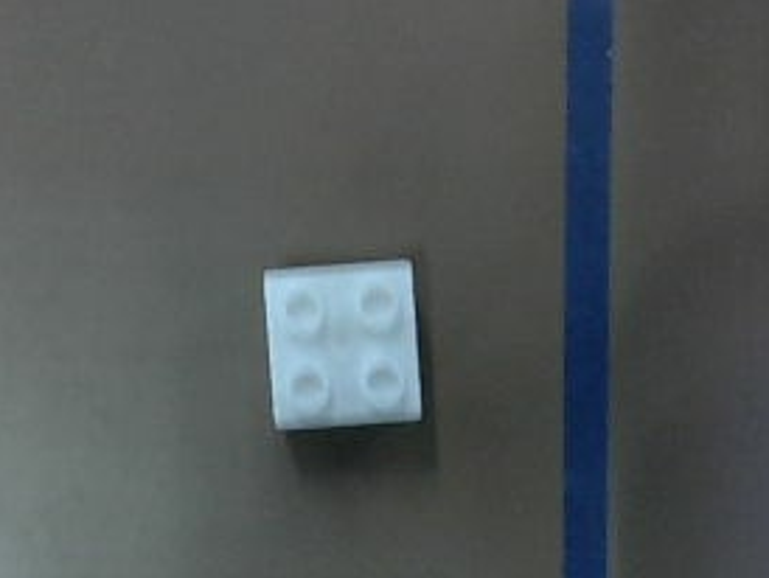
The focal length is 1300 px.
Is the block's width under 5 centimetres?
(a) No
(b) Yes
b

